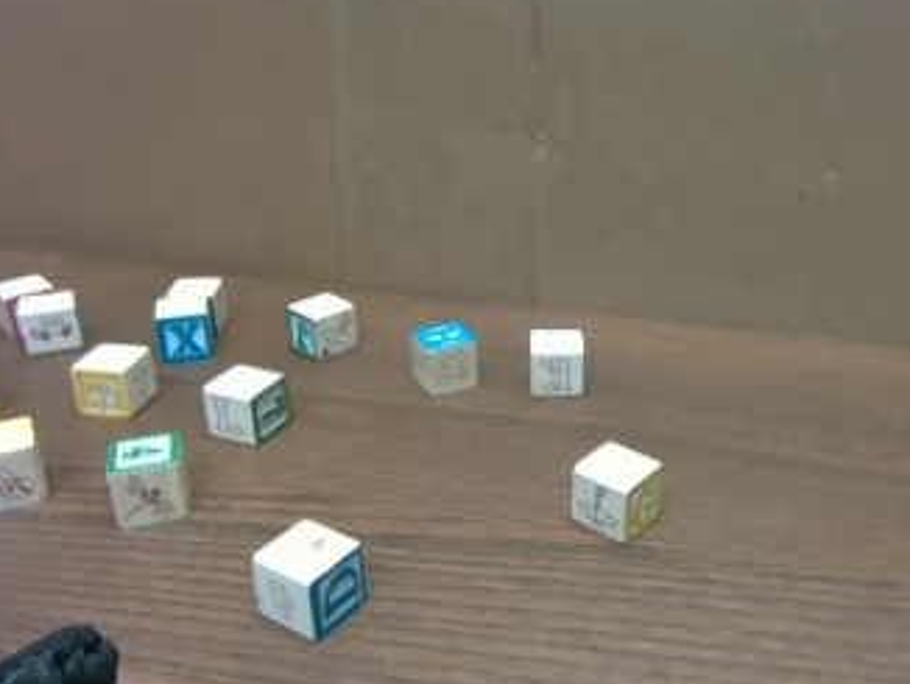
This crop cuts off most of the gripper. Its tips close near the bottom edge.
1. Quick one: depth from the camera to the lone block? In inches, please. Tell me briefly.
Around 13.2 in.
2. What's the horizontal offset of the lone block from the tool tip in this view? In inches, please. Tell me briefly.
Close to 4.2 in left.
